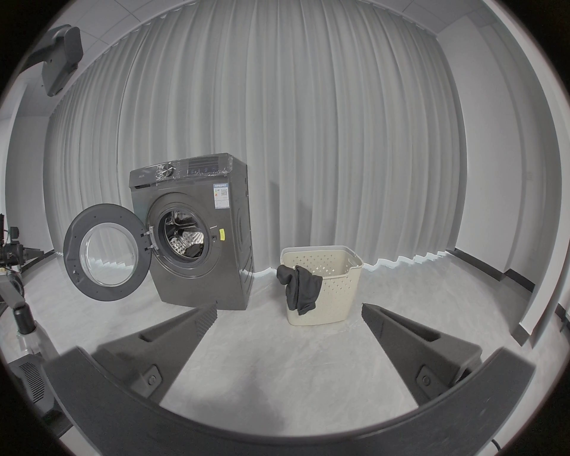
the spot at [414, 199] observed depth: 108.3 cm.
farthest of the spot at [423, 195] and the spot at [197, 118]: The spot at [423, 195].
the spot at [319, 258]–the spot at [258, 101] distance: 111.3 cm.
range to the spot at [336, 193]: 106.2 cm.
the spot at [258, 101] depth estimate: 87.1 cm.
